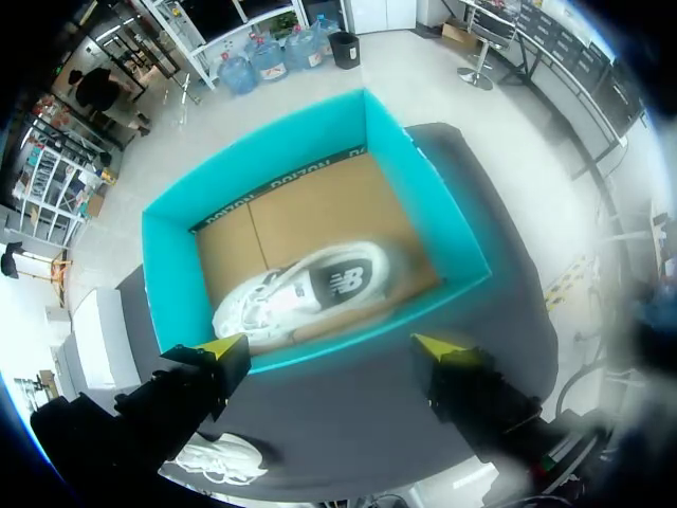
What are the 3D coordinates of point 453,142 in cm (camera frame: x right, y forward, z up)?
(25.1, 36.6, 23.5)

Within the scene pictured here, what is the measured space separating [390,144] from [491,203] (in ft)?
0.771

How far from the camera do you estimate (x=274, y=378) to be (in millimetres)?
341

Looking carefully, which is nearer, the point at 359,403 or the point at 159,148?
the point at 359,403

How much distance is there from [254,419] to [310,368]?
6.89 inches

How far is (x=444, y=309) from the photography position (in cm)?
31.9

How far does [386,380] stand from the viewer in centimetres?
31.4

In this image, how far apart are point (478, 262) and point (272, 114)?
176.1 cm

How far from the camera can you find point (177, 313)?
28.1 centimetres

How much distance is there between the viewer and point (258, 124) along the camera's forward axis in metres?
1.436

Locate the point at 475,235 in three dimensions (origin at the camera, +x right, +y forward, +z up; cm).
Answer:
(25.2, 33.1, 3.7)

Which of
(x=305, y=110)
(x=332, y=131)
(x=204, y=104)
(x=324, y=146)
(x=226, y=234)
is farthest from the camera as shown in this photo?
(x=204, y=104)

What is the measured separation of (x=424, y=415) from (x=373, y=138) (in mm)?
475

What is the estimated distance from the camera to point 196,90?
5.856ft

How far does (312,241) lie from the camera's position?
0.371 metres

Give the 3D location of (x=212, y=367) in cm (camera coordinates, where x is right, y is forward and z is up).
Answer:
(-4.7, 7.1, -4.4)

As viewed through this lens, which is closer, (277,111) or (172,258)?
(172,258)

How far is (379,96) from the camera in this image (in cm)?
130.4

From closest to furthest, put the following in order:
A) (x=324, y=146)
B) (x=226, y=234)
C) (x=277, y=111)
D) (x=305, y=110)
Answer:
(x=305, y=110), (x=324, y=146), (x=226, y=234), (x=277, y=111)

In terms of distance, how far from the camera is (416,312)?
193mm

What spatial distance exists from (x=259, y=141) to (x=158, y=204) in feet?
0.653

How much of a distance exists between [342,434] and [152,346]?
487mm

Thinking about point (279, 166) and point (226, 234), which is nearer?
point (279, 166)
